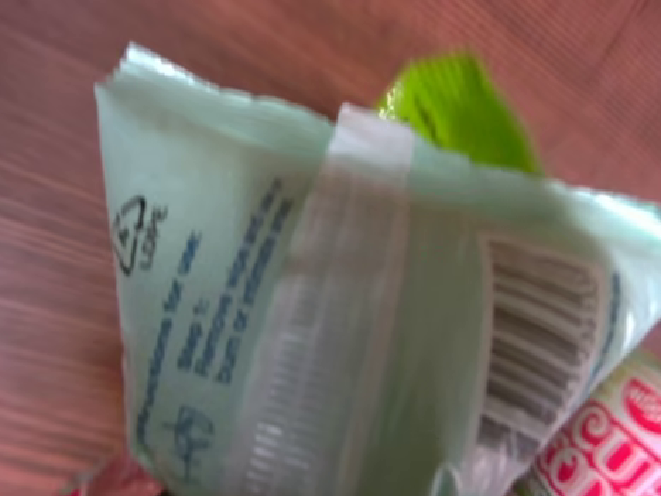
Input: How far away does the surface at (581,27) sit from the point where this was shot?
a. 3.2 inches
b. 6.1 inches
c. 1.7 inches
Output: b
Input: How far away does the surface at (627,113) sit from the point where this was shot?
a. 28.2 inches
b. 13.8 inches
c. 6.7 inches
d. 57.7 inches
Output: c
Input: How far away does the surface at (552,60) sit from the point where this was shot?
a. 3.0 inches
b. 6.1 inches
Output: b
